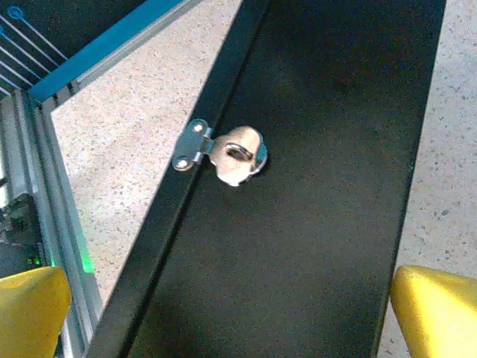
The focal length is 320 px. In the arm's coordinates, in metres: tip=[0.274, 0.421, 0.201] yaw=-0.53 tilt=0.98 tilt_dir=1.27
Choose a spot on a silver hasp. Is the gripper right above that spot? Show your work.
Silver hasp: at (221, 154)
Going straight down, the gripper lands at: (245, 289)
Offset right in the picture ≈ -0.005 m
Offset up in the picture ≈ 0.048 m
Picture right, in the arm's axes = (cos(yaw), sin(yaw)) = (cos(-0.53), sin(-0.53)) = (0.863, -0.506)
Picture up, in the arm's axes = (-sin(yaw), cos(yaw)) = (0.506, 0.863)
Move = offset right × picture right + offset up × picture up = -0.005 × (0.863, -0.506) + 0.048 × (0.506, 0.863) = (0.020, 0.044) m
Target = tip + move = (0.274, 0.421) + (0.020, 0.044) = (0.294, 0.465) m
Length of the move = √(0.020² + 0.044²) = 0.048 m
Lined up (within 0.02 m)? 0.048 ≥ 0.02, so no
